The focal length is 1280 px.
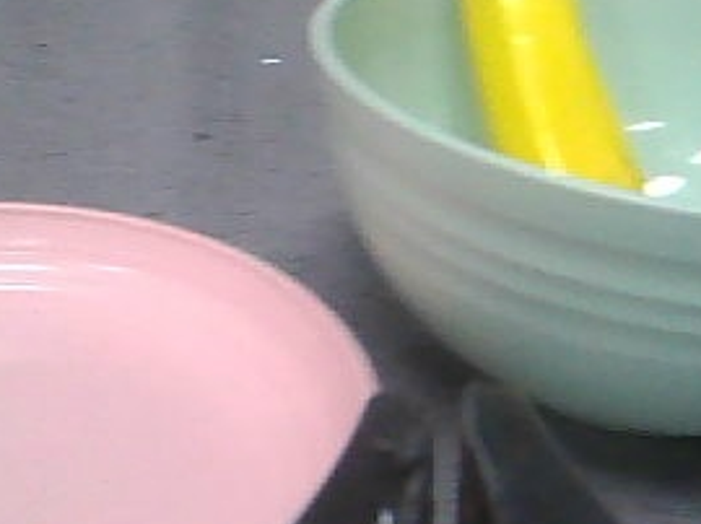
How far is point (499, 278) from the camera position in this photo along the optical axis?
0.937 feet

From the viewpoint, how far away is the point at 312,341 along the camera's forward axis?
0.335 m

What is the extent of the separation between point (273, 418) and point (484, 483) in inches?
9.18

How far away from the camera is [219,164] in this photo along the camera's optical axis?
1.592 feet

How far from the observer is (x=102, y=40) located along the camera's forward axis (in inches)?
23.19

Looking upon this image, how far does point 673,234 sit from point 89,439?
0.156m

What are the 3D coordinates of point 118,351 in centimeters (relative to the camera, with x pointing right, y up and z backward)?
(-6.3, -2.4, -35.6)

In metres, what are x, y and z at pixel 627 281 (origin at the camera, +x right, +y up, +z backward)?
(0.059, -0.004, -0.270)

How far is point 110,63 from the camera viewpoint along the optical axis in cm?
56.5

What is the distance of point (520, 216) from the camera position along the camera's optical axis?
0.892 feet

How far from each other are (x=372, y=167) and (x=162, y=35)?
329 mm

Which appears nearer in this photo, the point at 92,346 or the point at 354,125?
the point at 354,125

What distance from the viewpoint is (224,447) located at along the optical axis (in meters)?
0.321

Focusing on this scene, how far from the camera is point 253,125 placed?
523mm

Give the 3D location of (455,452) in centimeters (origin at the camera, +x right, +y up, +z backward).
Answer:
(0.9, -1.5, -10.4)

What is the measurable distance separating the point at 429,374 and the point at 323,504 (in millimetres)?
281

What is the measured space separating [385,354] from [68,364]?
89 mm

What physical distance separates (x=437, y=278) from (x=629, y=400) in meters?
0.053

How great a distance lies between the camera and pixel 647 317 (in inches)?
10.85
